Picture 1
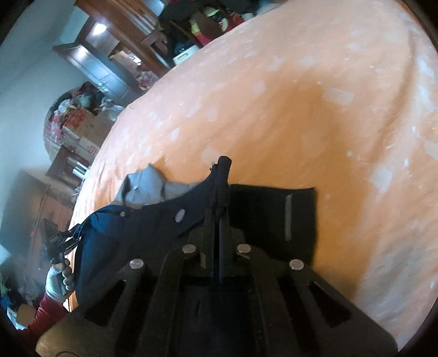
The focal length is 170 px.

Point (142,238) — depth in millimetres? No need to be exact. 225mm
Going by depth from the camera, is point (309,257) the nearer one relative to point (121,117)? yes
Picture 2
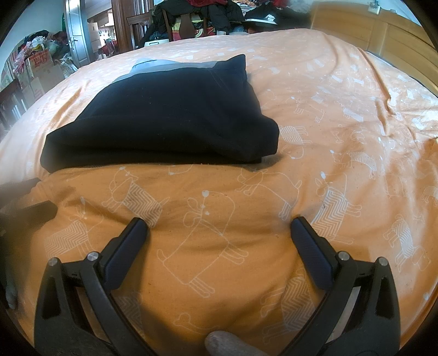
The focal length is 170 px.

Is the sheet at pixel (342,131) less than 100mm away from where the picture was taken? no
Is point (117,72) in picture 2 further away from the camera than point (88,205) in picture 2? yes
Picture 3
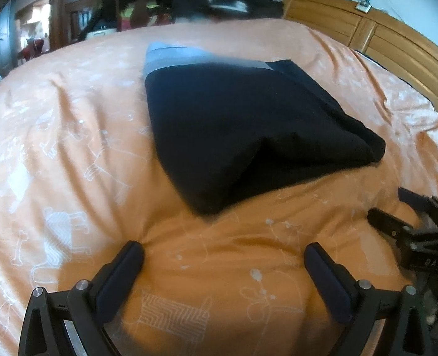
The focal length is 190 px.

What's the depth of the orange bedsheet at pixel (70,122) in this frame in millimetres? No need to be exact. 152mm
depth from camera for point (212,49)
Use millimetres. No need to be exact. 436mm
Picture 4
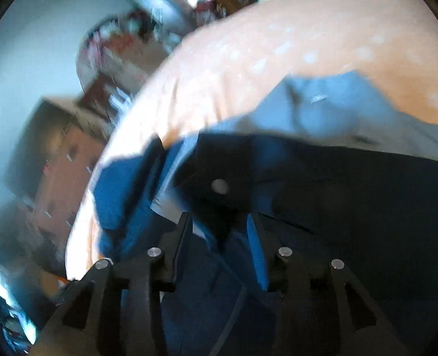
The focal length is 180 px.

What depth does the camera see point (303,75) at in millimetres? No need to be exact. 234mm
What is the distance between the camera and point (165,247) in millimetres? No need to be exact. 83mm
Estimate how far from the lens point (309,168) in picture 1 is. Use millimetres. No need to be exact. 139mm
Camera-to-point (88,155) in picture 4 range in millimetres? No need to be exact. 1039mm
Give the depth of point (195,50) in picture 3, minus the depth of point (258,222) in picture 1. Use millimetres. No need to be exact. 214mm
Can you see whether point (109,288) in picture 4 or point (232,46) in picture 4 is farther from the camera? point (232,46) in picture 4
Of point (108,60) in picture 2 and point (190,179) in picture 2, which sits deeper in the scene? point (108,60) in picture 2
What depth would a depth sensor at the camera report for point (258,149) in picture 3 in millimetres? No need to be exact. 113mm
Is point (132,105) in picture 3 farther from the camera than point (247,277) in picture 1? yes
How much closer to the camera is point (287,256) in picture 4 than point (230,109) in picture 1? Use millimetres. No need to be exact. 187mm
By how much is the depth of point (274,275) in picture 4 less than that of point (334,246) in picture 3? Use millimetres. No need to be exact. 49mm
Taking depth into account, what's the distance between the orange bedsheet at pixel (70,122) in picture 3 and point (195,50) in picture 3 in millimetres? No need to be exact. 323mm
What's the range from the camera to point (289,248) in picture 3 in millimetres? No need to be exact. 113mm
